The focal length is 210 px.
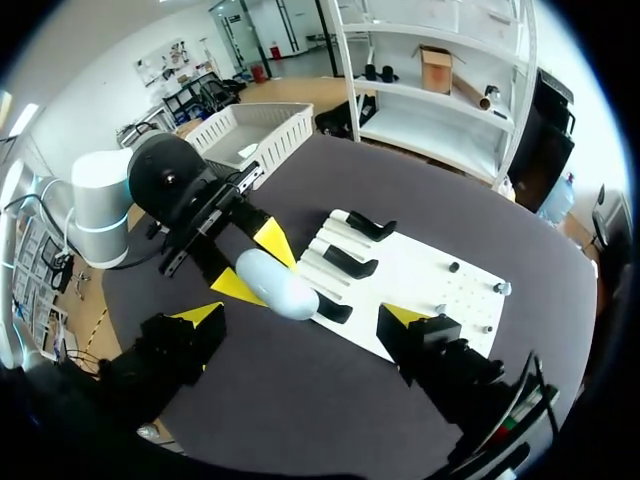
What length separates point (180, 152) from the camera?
5.61 inches

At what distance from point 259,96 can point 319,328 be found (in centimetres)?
363.5

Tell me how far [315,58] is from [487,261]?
185.82 inches

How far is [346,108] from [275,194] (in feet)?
5.55

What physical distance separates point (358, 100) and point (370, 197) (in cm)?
153.0

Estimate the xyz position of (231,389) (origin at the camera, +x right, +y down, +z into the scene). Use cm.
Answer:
(-10.1, 20.8, 21.1)

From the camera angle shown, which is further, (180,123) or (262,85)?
(262,85)

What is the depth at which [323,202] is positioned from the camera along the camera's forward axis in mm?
347

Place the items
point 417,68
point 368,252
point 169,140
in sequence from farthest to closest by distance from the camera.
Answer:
point 417,68
point 368,252
point 169,140

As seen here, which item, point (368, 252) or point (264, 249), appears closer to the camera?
point (264, 249)

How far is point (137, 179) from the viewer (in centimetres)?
12.3

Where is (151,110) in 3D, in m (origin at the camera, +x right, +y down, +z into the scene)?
(-2.803, -2.211, 2.522)

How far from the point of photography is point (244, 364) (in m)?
0.23

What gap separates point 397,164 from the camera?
1.190 feet

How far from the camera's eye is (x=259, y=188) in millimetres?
402

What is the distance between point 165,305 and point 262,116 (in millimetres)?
532

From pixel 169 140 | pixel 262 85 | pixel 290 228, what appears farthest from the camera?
pixel 262 85

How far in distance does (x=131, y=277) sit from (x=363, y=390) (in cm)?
50.7

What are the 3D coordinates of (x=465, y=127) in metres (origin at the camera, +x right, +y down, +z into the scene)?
(1.282, -0.864, 1.199)

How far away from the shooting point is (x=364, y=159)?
1.270 feet

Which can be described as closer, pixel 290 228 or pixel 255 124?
pixel 290 228

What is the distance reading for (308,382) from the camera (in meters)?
0.20

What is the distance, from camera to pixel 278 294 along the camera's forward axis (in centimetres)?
10.6
